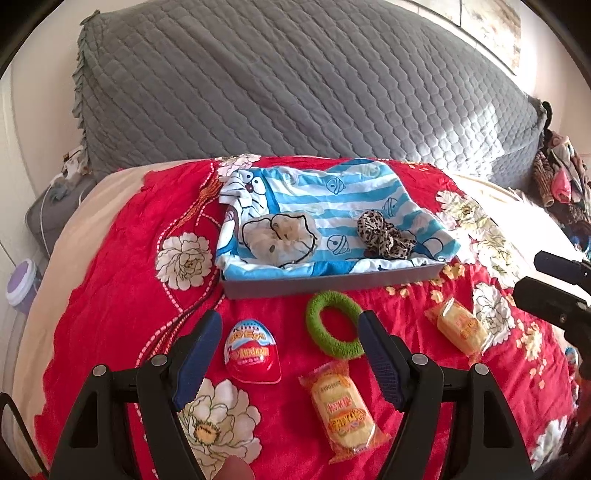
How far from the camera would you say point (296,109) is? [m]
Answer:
approx. 0.516 metres
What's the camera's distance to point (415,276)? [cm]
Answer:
approx. 28.3 centimetres
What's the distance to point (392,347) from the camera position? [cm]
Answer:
approx. 8.1 centimetres
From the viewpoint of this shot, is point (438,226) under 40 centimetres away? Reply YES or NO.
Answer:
YES
